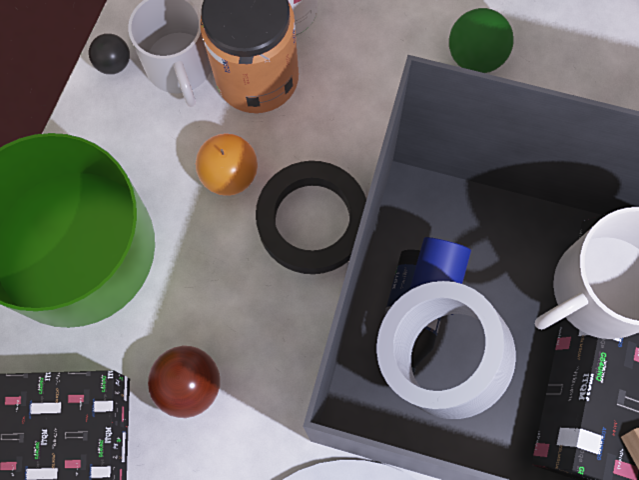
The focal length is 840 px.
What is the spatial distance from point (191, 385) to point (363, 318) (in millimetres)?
184

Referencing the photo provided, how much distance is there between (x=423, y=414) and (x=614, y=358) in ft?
0.61

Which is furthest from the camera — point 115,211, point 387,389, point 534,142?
point 115,211

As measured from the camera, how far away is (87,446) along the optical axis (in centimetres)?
74.2

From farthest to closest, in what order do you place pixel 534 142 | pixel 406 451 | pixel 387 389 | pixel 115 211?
pixel 115 211
pixel 387 389
pixel 534 142
pixel 406 451

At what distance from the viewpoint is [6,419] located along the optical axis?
0.75 meters

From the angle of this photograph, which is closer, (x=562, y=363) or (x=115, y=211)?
(x=562, y=363)

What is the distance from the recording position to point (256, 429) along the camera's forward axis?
0.81m

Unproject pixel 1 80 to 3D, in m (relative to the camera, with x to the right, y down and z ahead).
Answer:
(-0.737, -0.369, 1.958)

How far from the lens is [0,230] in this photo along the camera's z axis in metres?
0.86

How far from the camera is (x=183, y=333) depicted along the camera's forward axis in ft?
2.74

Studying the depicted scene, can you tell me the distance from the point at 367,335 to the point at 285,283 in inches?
3.85

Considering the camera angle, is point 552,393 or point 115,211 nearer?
point 552,393

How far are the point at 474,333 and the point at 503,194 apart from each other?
5.83 inches

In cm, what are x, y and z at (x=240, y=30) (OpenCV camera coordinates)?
(-7.3, -19.2, 77.6)

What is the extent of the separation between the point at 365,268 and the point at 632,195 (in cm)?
26.3

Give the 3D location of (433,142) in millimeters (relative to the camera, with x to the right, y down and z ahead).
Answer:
(109, -93, 806)

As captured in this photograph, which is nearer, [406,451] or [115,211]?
[406,451]

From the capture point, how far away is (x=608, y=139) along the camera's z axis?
2.307 feet

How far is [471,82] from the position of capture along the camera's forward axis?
26.64 inches

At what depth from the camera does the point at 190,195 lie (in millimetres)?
874

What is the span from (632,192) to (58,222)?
0.56 metres

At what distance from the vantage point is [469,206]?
86.3cm
